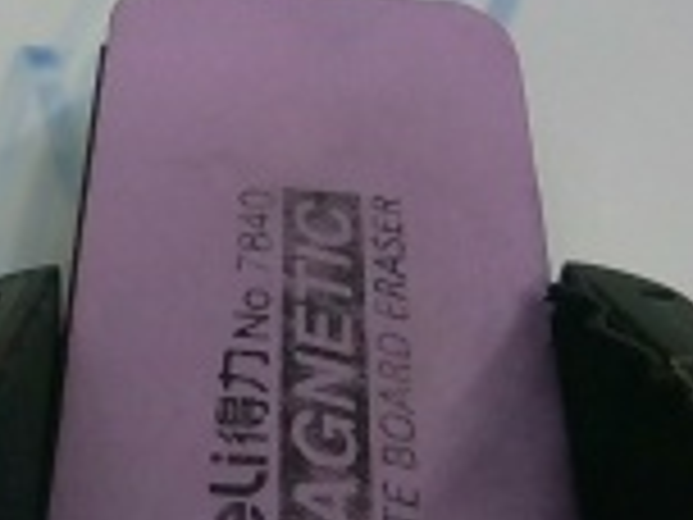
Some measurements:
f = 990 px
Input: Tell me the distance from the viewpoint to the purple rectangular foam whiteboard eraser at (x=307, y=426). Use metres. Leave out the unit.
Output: 0.085
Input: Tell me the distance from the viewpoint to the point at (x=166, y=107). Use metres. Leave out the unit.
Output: 0.100
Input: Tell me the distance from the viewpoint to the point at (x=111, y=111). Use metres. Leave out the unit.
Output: 0.099
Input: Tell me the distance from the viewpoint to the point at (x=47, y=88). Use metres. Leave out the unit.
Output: 0.148
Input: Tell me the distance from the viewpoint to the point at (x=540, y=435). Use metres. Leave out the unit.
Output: 0.090
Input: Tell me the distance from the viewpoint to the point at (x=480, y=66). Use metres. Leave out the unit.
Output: 0.111
